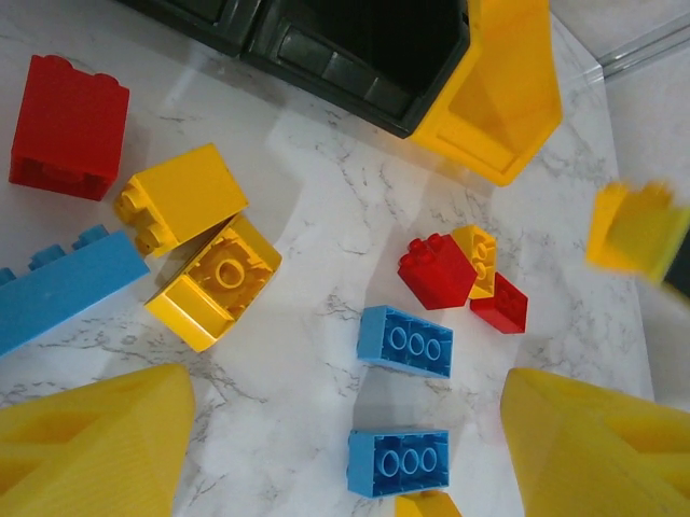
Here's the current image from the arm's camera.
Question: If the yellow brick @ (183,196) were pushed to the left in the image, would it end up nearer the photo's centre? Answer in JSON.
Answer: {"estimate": "no"}

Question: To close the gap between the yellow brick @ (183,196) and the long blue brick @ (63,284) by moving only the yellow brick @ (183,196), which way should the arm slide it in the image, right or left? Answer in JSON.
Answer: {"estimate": "left"}

